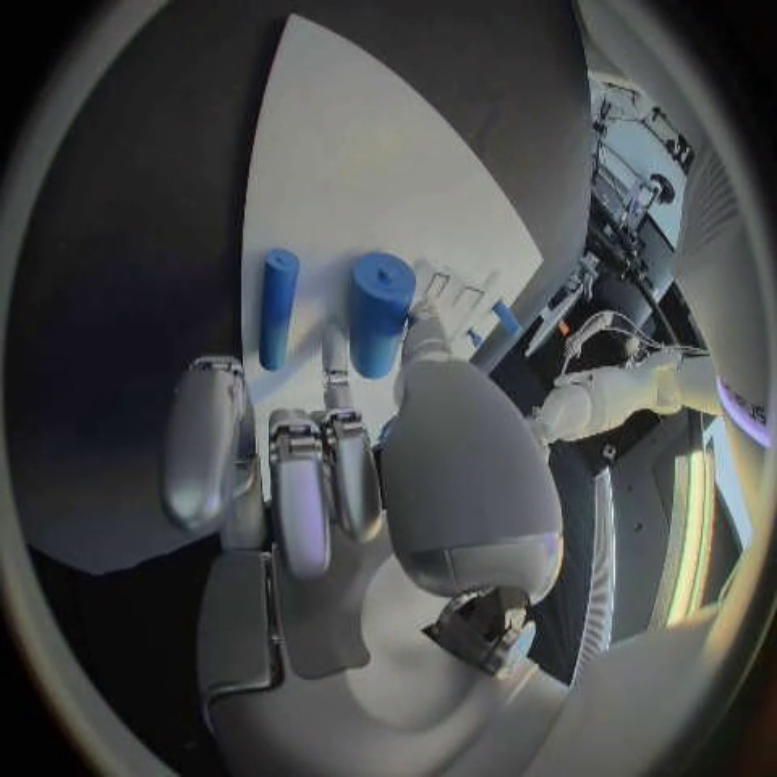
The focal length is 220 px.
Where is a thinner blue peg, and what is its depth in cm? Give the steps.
Location: (277, 309)
Endpoints: (267, 369), (284, 250)
Span in pixels = sqrt((284 - 267)^2 + (369 - 250)^2) = 120 px
Actual span ≈ 4.7 cm
Distance = focal length * actual span / span in pixels = 220 * 4.7 / 120 = 8.6 cm
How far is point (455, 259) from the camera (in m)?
0.156
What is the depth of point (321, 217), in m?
0.082
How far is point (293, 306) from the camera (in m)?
0.106
